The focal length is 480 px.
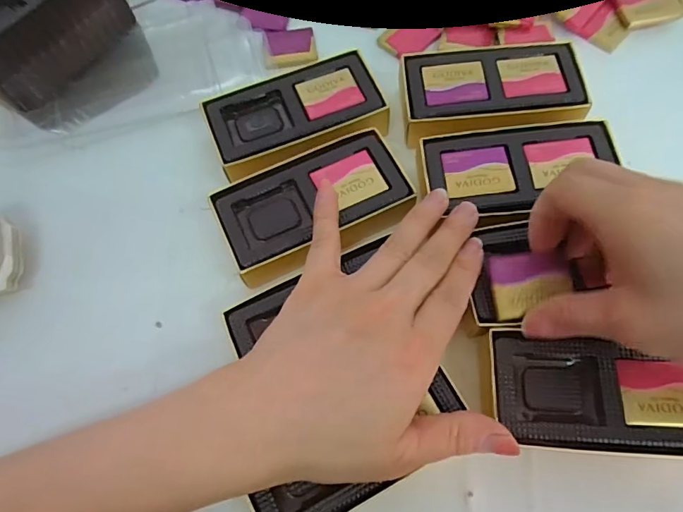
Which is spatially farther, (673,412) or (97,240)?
(97,240)

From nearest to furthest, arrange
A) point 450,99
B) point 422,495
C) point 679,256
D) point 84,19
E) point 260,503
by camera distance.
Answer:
1. point 679,256
2. point 260,503
3. point 422,495
4. point 450,99
5. point 84,19

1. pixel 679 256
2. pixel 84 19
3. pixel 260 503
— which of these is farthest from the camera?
pixel 84 19

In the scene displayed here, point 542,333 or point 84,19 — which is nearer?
point 542,333

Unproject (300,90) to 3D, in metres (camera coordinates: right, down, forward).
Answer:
(-0.027, -0.109, 0.315)

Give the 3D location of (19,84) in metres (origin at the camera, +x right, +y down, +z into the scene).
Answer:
(-0.222, -0.118, 0.327)

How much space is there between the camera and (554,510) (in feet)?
0.80

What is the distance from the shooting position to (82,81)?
352 millimetres

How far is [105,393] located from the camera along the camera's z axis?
277 millimetres

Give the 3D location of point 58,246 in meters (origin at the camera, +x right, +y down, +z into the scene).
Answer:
(-0.182, -0.006, 0.305)

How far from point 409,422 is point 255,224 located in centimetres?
14.3

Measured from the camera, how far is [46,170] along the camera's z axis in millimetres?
324

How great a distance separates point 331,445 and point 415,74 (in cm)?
23.6

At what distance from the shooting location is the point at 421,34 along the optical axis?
361mm

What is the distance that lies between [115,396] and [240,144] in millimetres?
170

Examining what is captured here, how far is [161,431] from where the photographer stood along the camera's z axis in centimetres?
20.1

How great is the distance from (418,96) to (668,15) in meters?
0.21

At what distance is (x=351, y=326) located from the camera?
21.6 cm

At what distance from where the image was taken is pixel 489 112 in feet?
0.99

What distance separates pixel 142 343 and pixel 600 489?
0.27 meters

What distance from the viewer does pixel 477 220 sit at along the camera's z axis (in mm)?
267

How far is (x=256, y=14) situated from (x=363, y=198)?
19.6 centimetres

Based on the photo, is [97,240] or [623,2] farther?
[623,2]
